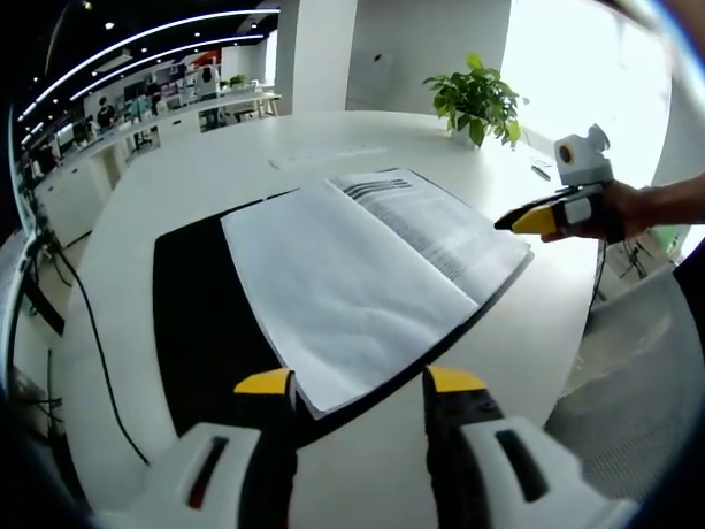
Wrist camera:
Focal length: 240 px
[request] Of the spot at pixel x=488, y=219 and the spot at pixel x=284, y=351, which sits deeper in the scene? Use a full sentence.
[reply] In terms of distance to the camera, between the spot at pixel x=488, y=219 and the spot at pixel x=284, y=351 the larger belongs to the spot at pixel x=488, y=219.
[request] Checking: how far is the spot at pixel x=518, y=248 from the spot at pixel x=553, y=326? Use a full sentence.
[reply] Going straight from the spot at pixel x=518, y=248 to the spot at pixel x=553, y=326 covers 12.7cm.
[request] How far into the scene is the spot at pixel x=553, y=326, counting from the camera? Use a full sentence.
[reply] Judging by eye, the spot at pixel x=553, y=326 is 21.4cm from the camera.
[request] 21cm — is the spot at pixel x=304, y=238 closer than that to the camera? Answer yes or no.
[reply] no
